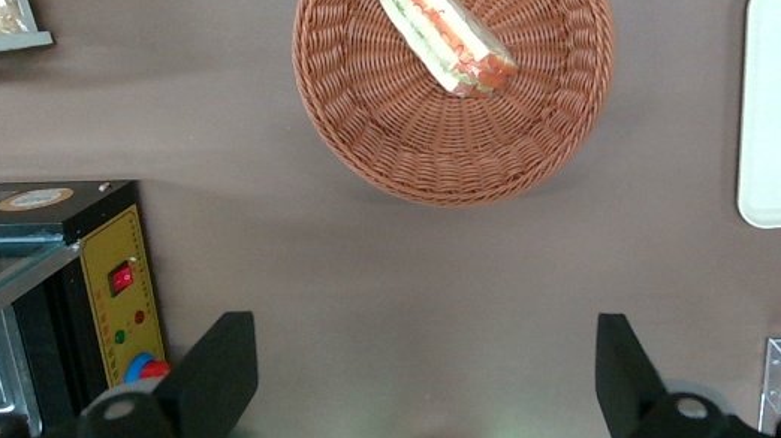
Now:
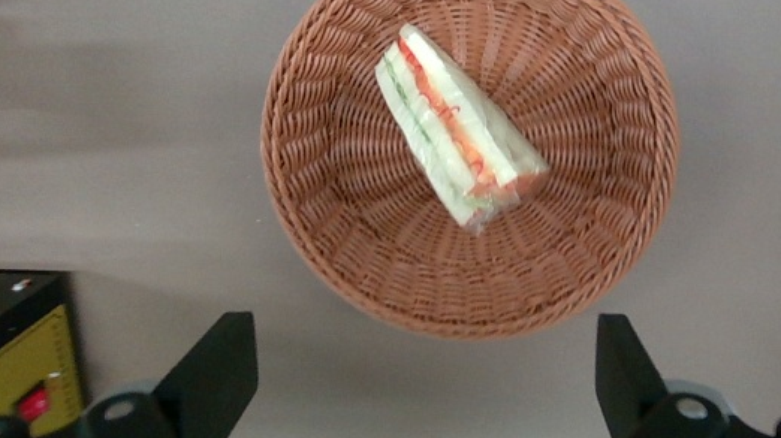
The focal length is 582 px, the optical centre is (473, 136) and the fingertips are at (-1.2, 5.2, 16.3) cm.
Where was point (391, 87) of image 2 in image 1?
[391, 4]
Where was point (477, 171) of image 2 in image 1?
[460, 51]
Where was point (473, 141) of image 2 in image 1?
[456, 31]
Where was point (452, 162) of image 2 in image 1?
[441, 48]
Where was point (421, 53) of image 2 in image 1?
out of view
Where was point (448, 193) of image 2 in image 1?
[438, 70]
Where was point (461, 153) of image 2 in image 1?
[447, 41]
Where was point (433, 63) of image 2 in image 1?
out of view
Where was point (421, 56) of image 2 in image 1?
out of view
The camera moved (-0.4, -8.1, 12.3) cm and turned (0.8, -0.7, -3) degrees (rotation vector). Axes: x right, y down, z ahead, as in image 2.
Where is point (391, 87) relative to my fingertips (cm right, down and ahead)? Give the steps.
In image 1: (391, 4)
Lens distortion: small
Without the rotation = (391, 4) rotated by (-0.8, 0.7, 3) degrees = (405, 9)
Shift in y = 9 - 87 = -78 px
Pixels from centre = 9 - 136 = -127 px
Depth = (focal length · move down - pixels from centre · move ahead) / shift = (582 · (-8.1) - (-127) · 12.3) / (-78) = (-4714.2 - (-1562.1)) / (-78) = -3152.1 / (-78) = 40.4 cm
Right of the camera = (x - centre x) · depth / focal length = (391 - 473) · 40.4 / 582 = -5.7 cm
Down from the camera = (y - centre y) · depth / focal length = (87 - 136) · 40.4 / 582 = -3.4 cm
Offset = (right, down, depth) - fingertips = (-5.7, -3.4, 40.4) - (-1.2, 5.2, 16.3) = (-4.5, -8.6, 24.1) cm
Between the fingers? no
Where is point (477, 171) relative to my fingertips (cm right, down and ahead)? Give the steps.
In image 1: (460, 51)
Lens distortion: small
Without the rotation = (460, 51) rotated by (-0.8, 0.7, 3) degrees = (471, 59)
Shift in y = 59 - 171 = -112 px
Pixels from centre = 59 - 136 = -77 px
Depth = (focal length · move down - pixels from centre · move ahead) / shift = (582 · (-8.1) - (-77) · 12.3) / (-112) = (-4714.2 - (-947.1)) / (-112) = -3767.1 / (-112) = 33.6 cm
Right of the camera = (x - centre x) · depth / focal length = (477 - 473) · 33.6 / 582 = 0.2 cm
Down from the camera = (y - centre y) · depth / focal length = (171 - 136) · 33.6 / 582 = 2.0 cm
Offset = (right, down, depth) - fingertips = (0.2, 2.0, 33.6) - (-1.2, 5.2, 16.3) = (1.4, -3.2, 17.3) cm
Between the fingers? no
